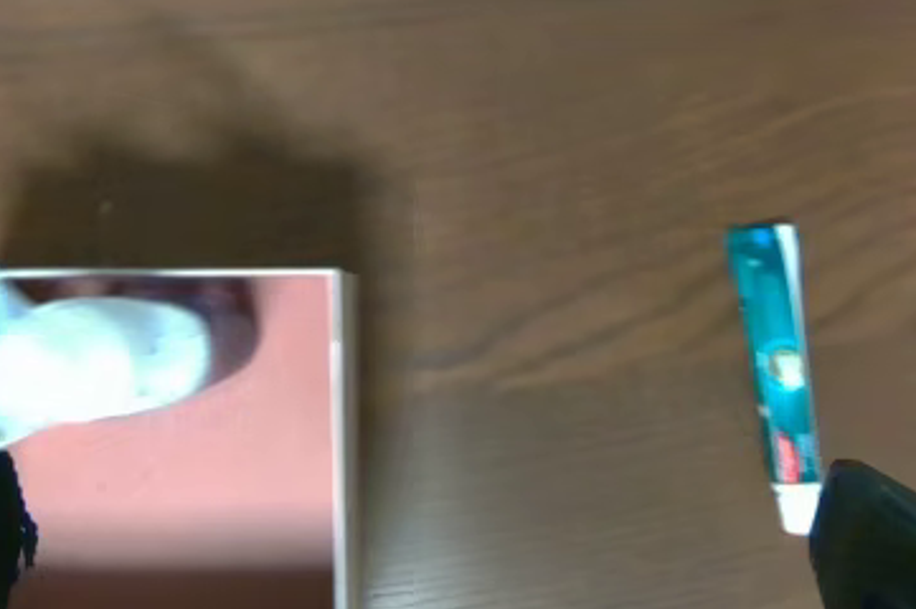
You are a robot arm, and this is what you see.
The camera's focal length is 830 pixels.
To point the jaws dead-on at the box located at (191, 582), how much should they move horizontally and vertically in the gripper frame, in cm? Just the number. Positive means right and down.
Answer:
-10.7, 25.7
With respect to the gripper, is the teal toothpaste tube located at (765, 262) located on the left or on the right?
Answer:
right
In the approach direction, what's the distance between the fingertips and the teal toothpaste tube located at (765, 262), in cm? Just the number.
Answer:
28.7
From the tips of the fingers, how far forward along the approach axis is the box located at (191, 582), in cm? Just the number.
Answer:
21.9
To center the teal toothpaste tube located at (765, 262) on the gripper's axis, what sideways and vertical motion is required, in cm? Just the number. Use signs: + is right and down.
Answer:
17.4, 11.5
